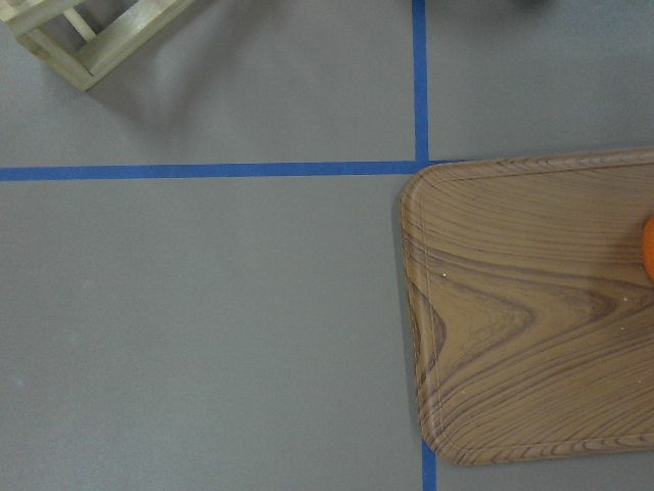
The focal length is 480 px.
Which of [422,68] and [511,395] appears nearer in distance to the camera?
[511,395]

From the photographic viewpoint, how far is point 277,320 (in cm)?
35.4

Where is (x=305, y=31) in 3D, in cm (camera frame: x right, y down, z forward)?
(-1.7, -16.6, 36.4)

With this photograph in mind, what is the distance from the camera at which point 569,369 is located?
33.9 cm

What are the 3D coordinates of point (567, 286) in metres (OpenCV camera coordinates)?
(0.172, 0.028, 0.341)

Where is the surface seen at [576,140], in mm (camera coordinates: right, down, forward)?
(187, -81, 357)

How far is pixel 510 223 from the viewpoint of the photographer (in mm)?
343

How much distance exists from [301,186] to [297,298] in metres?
0.084

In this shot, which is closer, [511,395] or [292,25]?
[511,395]

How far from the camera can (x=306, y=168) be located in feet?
1.178

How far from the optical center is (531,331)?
0.340 meters

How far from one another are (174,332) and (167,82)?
0.190 meters

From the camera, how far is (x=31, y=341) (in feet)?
1.165

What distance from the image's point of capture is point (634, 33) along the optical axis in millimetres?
361

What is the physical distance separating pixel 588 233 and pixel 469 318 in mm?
105

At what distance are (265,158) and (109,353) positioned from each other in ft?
0.612

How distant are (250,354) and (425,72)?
0.821 feet

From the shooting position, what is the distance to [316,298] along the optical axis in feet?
1.162

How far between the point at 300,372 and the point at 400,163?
17.3 centimetres

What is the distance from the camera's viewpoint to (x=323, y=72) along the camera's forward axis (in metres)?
0.362
